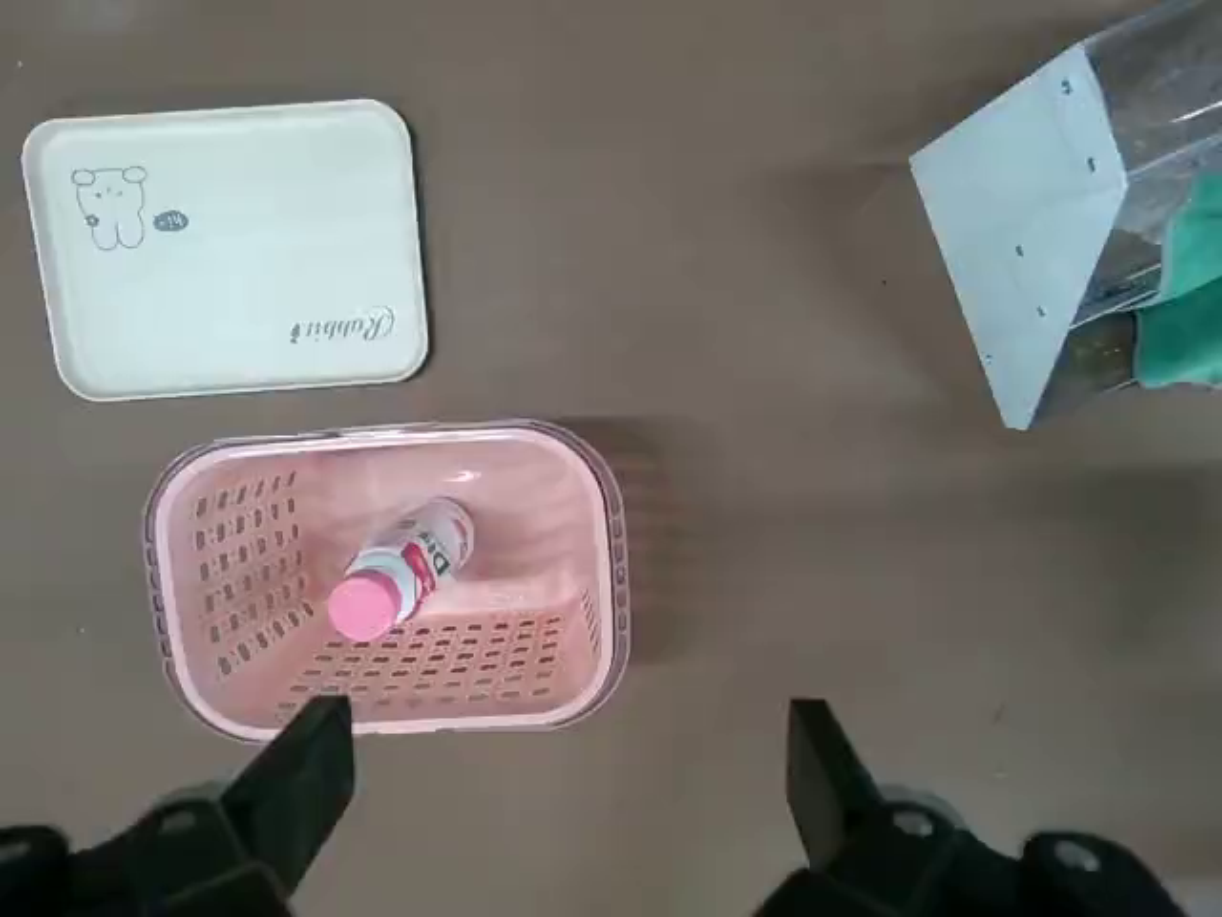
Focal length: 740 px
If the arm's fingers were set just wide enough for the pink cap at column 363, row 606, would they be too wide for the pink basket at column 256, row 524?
no
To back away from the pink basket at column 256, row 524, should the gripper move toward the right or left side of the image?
right
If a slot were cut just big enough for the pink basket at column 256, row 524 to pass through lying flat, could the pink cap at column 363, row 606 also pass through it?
yes
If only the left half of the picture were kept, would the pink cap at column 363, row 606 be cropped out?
no
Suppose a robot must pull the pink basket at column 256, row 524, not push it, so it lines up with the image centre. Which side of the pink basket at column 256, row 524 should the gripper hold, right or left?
right
